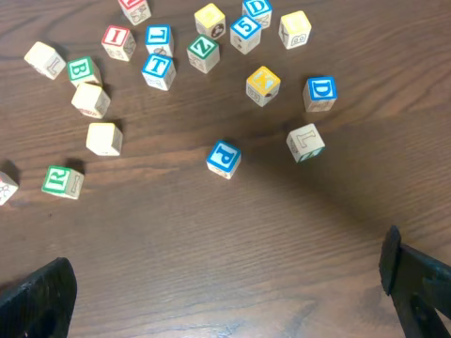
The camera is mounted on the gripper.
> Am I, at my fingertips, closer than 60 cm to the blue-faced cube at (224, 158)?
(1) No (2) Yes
(2) Yes
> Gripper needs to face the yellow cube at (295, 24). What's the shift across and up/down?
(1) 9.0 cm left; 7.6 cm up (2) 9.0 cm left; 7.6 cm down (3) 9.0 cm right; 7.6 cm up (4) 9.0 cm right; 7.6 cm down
(3) 9.0 cm right; 7.6 cm up
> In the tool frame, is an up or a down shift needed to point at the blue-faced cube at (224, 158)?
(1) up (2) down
(2) down
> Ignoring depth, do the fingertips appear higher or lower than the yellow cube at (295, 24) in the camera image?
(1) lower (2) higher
(1) lower
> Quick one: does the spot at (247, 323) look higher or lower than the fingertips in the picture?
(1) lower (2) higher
(1) lower
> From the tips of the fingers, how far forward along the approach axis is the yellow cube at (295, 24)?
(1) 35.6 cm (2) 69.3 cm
(1) 35.6 cm
